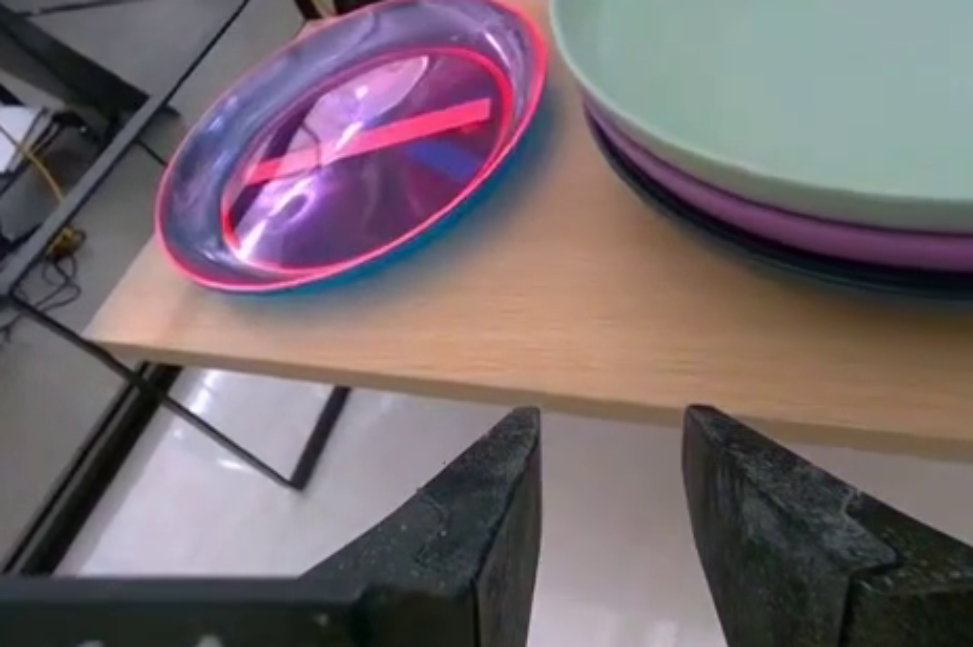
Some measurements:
Robot, how far forward along the gripper's axis is the purple plate seen at x=887, y=248 from your fingertips in centimeters? Round it. Write numbers in words. three centimetres
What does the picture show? A dark gripper is in front of a light wooden surface holding colorful plates.
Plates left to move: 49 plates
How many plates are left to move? 49 plates
How far left or right should I steer the arm to line up with the purple plate seen at x=887, y=248 in centimeters? Round it. Write numbers in words. right by five centimetres
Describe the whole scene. A light wooden surface holds shiny, translucent plates with a bright pink rim on the left and a stack of pale green, purple and dark plates on the right. Two dark gripper fingers point toward it from the bottom of the view. Thin black metal bars and some cables are visible on the left, above a pale floor.
